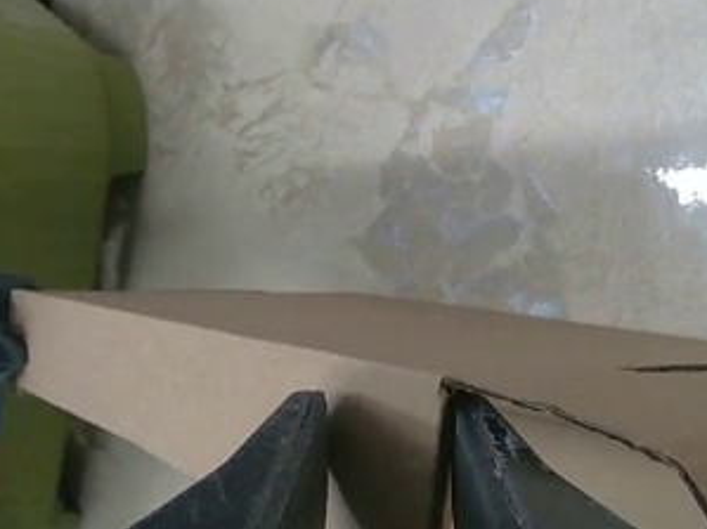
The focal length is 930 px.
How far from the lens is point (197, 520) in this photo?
0.091 metres

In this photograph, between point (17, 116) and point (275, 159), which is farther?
point (17, 116)

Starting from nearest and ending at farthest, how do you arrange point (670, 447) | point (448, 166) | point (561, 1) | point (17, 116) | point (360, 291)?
point (670, 447)
point (561, 1)
point (448, 166)
point (360, 291)
point (17, 116)

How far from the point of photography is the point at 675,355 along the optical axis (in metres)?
0.190

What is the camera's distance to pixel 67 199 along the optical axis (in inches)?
18.95

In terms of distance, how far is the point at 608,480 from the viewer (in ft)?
0.372

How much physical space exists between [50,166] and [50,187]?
0.036ft

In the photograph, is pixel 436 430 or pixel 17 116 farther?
pixel 17 116

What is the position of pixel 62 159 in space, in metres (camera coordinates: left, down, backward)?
(0.145, -0.052, -0.473)

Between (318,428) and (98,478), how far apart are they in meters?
0.483

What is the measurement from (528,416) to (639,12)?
0.170 metres

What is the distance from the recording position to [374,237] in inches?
13.82

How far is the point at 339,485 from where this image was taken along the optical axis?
0.142 m

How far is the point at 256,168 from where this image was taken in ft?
1.371

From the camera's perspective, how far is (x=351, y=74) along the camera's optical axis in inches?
14.20

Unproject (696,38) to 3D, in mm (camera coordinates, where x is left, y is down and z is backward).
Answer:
(-90, -59, -241)

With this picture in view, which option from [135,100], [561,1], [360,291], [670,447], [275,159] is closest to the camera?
[670,447]

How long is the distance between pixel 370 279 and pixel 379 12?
0.099 m

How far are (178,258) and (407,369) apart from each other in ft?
1.182

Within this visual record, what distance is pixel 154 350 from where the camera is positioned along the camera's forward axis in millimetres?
199

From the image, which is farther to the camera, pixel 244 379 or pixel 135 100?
pixel 135 100

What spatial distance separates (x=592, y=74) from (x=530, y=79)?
0.024m

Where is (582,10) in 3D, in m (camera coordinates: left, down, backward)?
(-0.067, -0.074, -0.271)
